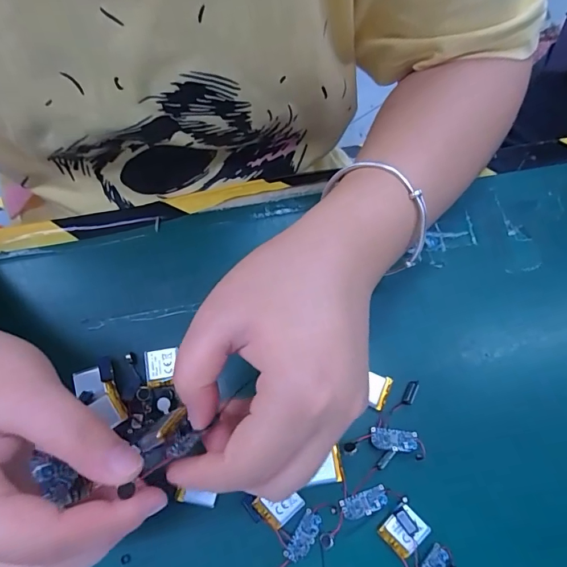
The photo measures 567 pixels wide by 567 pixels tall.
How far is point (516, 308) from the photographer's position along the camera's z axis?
0.953 ft

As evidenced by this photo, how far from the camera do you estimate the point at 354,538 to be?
0.814 ft

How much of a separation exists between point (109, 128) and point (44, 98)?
0.123ft

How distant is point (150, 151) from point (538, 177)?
0.283 metres

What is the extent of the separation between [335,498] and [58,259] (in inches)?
9.26

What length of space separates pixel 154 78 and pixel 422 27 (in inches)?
6.17

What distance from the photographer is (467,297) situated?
292mm

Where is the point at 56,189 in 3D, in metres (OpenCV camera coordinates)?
(-0.172, -0.071, 0.324)

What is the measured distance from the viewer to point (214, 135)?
288mm

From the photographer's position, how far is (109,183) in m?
0.331

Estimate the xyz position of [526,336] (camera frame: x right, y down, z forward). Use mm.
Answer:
(162, 35, 284)

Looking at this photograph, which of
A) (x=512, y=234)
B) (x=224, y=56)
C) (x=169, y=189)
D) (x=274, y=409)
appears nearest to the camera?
(x=274, y=409)

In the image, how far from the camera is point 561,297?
29.2cm

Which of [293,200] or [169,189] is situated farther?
[169,189]

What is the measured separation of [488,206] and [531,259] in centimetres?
4.7

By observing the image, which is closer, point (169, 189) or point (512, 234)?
point (512, 234)

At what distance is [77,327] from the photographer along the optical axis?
0.276 metres

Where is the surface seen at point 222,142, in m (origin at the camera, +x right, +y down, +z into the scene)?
(-0.042, -0.098, 0.296)

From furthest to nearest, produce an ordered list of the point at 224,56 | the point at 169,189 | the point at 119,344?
1. the point at 169,189
2. the point at 119,344
3. the point at 224,56

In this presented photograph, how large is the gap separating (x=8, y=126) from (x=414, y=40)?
246 mm

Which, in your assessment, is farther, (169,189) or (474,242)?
(169,189)

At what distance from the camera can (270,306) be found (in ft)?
0.552

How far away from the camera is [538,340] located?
0.931 ft
